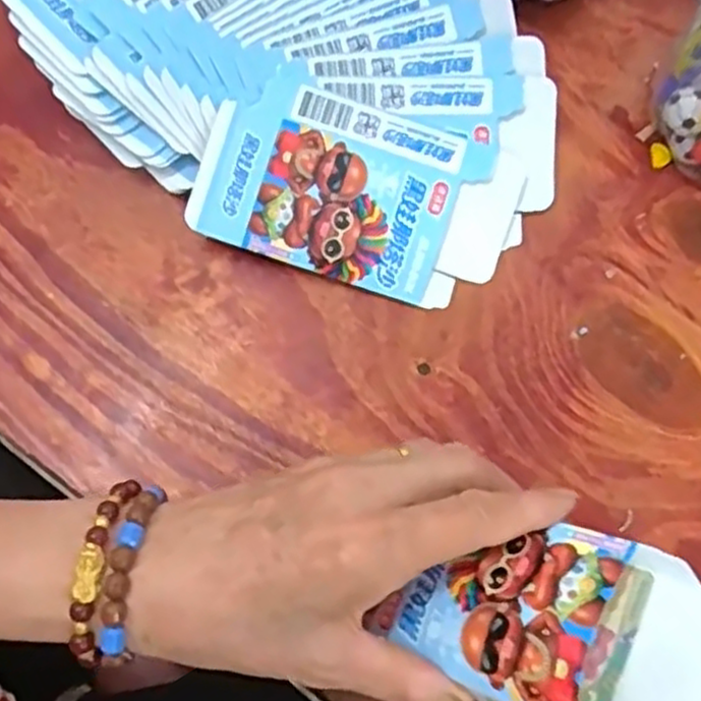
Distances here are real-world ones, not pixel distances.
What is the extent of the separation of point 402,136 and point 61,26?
0.568ft

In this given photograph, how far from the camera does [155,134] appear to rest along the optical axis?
35.8 centimetres

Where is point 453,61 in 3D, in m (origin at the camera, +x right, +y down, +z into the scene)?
(0.050, -0.141, 0.362)

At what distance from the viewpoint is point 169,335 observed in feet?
1.18

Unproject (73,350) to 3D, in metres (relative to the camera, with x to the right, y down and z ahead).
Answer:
(-0.133, 0.000, 0.353)

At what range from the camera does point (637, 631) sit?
0.25 metres

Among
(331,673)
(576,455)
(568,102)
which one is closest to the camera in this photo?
(331,673)

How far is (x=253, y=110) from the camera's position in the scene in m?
0.35

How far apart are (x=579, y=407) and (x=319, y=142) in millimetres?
175

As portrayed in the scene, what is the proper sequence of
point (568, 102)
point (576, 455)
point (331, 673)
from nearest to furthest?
point (331, 673), point (576, 455), point (568, 102)

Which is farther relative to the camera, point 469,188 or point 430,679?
point 469,188

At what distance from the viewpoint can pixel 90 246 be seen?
0.37 m

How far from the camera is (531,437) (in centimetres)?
34.5

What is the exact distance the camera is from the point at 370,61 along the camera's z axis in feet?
1.18

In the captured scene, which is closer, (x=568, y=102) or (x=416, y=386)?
(x=416, y=386)

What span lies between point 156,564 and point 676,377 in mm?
251

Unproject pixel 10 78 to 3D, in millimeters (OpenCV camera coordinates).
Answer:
(-175, -140, 378)

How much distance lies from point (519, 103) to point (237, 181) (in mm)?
143

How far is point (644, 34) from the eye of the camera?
1.332 feet

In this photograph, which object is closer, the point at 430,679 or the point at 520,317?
the point at 430,679

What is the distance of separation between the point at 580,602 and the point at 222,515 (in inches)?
4.80

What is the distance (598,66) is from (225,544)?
319 mm

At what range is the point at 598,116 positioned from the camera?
1.288ft
